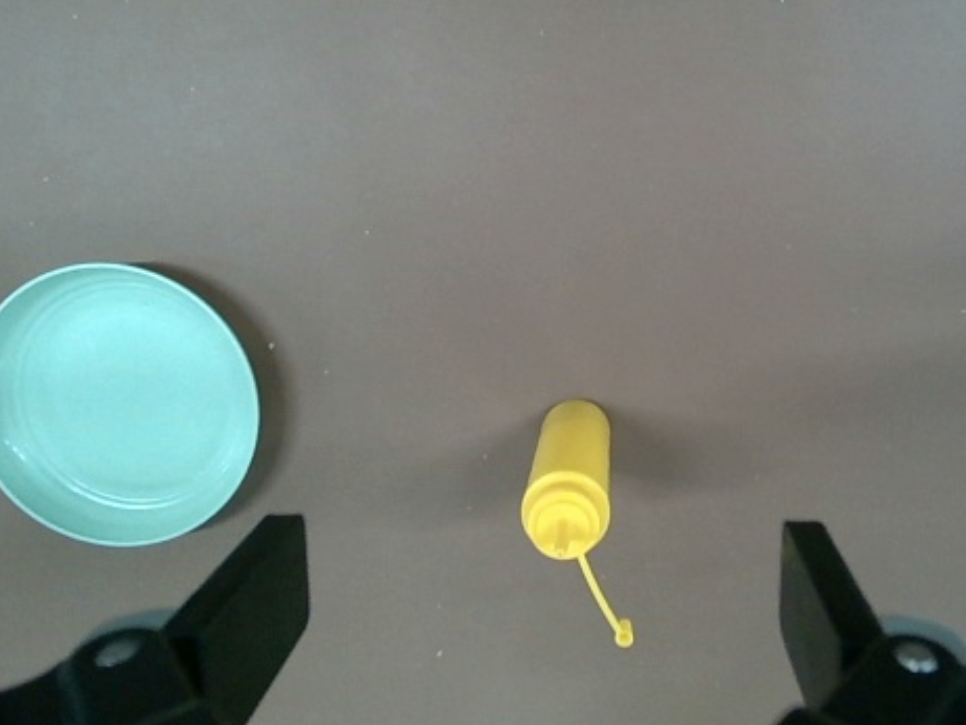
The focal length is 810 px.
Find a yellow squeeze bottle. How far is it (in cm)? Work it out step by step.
Pixel: (568, 474)
Edge pixels: (524, 531), (611, 522)
Size in pixels = √((611 − 524)² + (531 − 522)²) = 87 px
Physical size ≈ 4.7 cm
Distance = focal length × physical size / size in pixels = 810 × 4.7 / 87 = 43.8 cm
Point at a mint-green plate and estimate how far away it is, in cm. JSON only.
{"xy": [114, 403], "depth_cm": 56.6}
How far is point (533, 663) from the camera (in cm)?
59.4
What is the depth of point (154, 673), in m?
0.10
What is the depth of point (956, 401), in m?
0.57
